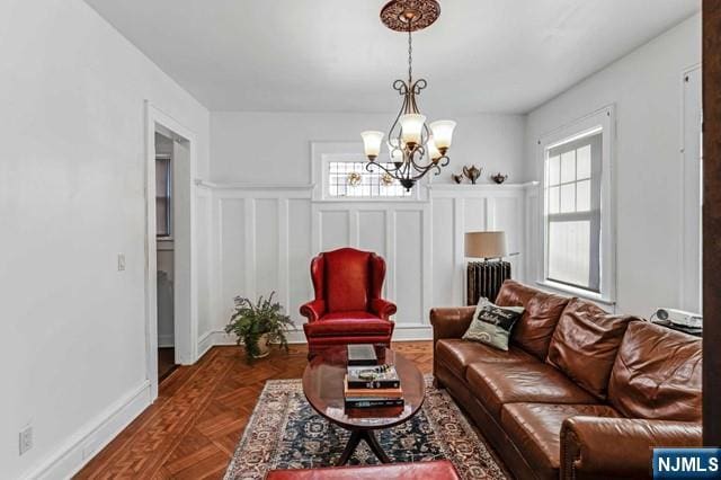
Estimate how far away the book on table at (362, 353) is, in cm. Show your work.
Endpoints: (347, 355), (376, 355)
True size ≈ 19.5 cm
Apparent size = 376 - 347 = 29 px
Focal length ≈ 400 px
Distance from the camera = focal length · true size / apparent size = 400 · 19.5 / 29 = 269.0 cm
